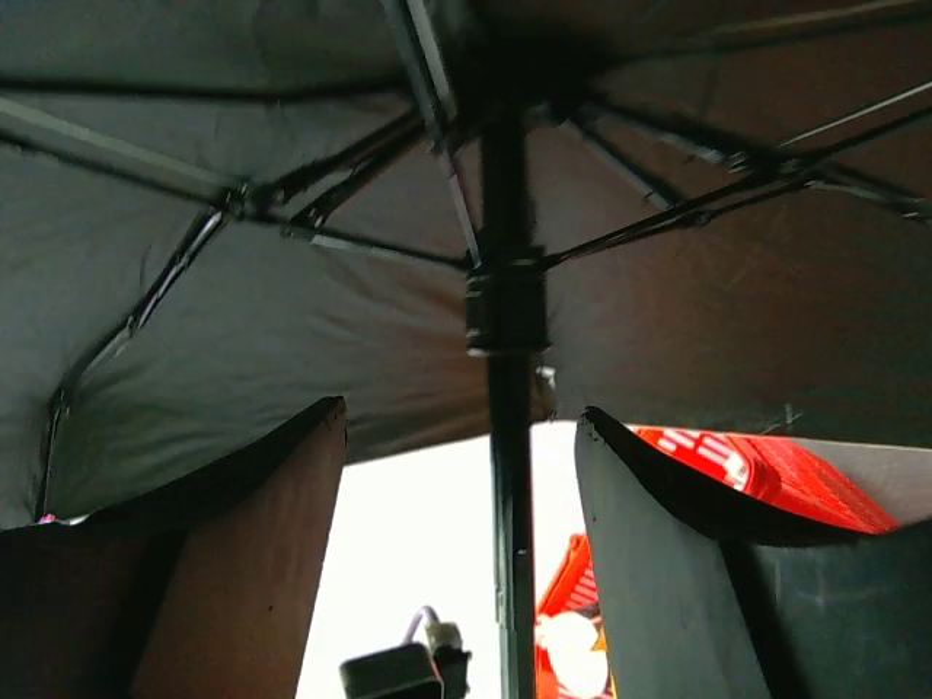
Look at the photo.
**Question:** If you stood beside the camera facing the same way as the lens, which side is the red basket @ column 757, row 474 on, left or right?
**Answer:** right

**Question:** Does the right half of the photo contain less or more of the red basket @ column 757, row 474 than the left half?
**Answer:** more

